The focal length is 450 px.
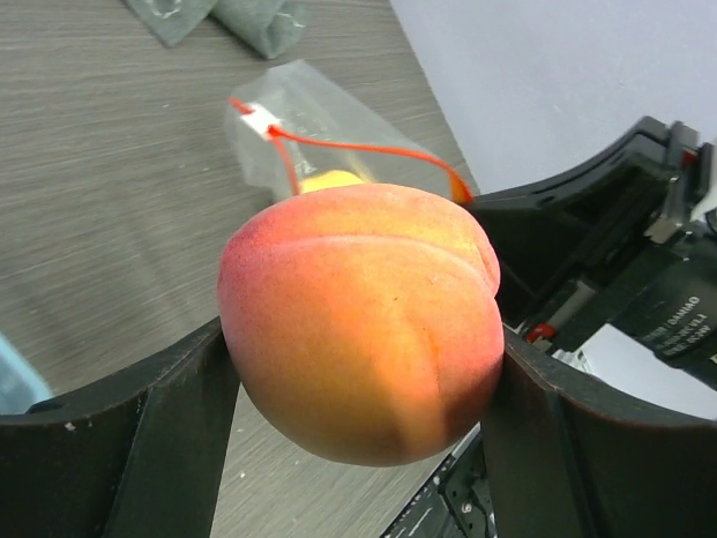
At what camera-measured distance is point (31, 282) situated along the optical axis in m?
0.298

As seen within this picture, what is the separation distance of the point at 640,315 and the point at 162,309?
312mm

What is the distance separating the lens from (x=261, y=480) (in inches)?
14.05

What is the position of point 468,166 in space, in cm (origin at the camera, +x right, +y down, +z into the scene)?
(16.7, -15.6, 69.1)

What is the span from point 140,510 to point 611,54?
0.692m

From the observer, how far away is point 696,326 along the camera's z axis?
17.3 centimetres

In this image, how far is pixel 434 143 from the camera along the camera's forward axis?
64.8 centimetres

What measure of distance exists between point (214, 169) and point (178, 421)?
1.153 feet

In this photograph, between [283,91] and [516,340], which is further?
[283,91]

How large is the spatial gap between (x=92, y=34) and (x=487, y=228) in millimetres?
366

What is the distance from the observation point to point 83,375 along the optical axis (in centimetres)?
30.2

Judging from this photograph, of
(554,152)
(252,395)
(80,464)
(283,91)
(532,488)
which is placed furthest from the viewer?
(554,152)

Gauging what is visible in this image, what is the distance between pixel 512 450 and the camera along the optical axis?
0.338 feet

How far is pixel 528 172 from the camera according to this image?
2.284 ft

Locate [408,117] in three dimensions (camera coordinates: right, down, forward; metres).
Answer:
(0.068, -0.209, 0.624)

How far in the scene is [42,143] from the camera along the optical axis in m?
0.326

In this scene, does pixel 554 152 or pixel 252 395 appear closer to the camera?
pixel 252 395

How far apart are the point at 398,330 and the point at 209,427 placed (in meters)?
0.056

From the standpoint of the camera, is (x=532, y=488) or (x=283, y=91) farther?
(x=283, y=91)

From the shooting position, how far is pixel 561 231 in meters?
0.190

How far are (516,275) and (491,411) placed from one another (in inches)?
4.34

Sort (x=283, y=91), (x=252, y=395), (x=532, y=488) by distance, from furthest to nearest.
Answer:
(x=283, y=91), (x=252, y=395), (x=532, y=488)

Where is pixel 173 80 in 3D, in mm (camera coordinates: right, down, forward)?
(-167, -171, 408)
